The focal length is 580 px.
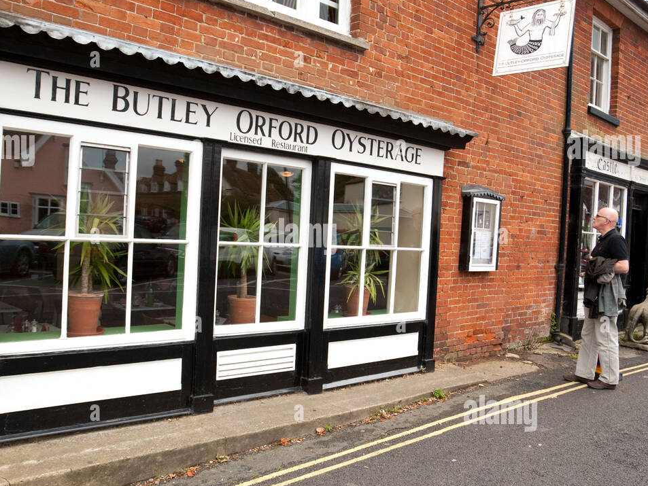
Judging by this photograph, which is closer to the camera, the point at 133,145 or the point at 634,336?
the point at 133,145

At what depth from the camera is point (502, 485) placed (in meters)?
4.32

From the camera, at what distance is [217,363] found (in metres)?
5.52

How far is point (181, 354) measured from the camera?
5.21m

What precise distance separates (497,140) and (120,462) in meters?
7.18

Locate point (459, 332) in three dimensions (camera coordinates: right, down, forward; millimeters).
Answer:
(1963, 1311, 8424)

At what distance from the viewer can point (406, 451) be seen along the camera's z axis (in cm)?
502

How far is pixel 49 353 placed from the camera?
443 centimetres

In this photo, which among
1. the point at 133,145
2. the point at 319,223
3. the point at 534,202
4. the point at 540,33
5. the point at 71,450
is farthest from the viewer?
the point at 534,202

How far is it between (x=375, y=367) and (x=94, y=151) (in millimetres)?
4125

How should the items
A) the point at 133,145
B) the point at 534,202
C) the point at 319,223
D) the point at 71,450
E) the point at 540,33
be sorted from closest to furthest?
the point at 71,450 → the point at 133,145 → the point at 319,223 → the point at 540,33 → the point at 534,202

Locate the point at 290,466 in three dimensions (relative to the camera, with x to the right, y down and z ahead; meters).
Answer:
(-0.27, 1.81, 4.58)

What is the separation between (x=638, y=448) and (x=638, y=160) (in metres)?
9.03

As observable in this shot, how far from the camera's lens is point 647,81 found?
13292 mm

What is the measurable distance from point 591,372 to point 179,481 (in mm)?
5880

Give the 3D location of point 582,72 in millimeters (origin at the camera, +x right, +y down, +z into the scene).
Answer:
(4771, -3147, 11034)

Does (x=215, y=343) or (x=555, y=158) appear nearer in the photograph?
(x=215, y=343)

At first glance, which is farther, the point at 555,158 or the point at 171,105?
the point at 555,158

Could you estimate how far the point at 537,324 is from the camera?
33.1 feet

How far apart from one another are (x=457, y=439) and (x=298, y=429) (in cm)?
149

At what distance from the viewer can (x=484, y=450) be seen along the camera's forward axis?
16.7 feet

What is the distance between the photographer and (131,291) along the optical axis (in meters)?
5.07

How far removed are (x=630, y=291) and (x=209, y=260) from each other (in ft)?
38.3
